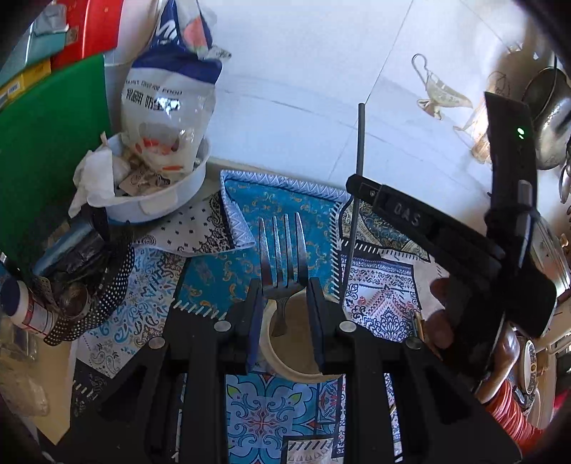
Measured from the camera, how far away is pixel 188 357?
6.2 cm

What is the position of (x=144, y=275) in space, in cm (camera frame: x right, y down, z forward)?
(-19.2, 6.1, 24.9)

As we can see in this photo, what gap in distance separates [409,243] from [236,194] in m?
0.377

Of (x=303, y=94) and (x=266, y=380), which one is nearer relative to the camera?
(x=266, y=380)

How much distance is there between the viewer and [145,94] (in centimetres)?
16.8

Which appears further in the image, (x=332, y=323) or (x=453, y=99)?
(x=453, y=99)

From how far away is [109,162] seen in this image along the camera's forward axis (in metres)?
0.188

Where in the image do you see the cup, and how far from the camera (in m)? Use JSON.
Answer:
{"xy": [301, 371], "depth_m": 0.159}

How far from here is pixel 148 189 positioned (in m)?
0.244

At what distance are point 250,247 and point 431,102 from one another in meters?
0.357

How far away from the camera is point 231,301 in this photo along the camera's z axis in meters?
0.266

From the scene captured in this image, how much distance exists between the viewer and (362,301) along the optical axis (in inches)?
12.40

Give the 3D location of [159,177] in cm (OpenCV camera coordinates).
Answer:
(-16.2, -6.8, 24.2)

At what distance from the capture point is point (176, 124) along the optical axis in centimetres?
19.8

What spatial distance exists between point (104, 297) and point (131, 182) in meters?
0.159

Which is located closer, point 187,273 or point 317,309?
point 317,309

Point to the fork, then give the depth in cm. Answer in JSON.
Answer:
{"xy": [284, 290], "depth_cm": 11.8}

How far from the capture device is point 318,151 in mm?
335

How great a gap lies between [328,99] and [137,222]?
301 millimetres
